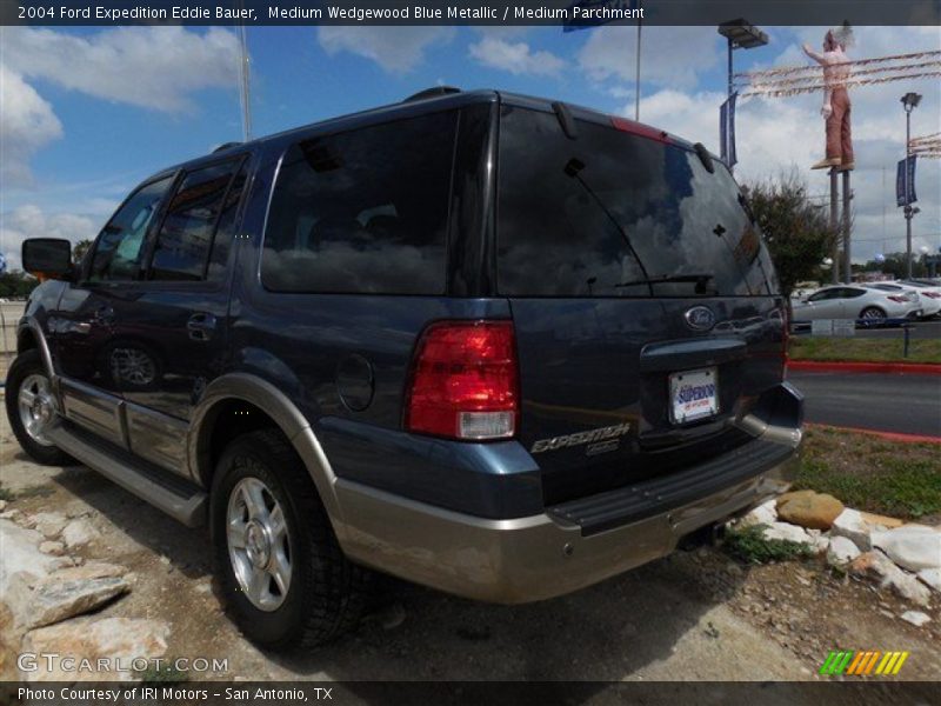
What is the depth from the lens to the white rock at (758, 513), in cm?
396.1
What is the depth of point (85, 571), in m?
3.22
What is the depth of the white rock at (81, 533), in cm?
377.0
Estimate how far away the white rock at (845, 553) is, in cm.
347.3
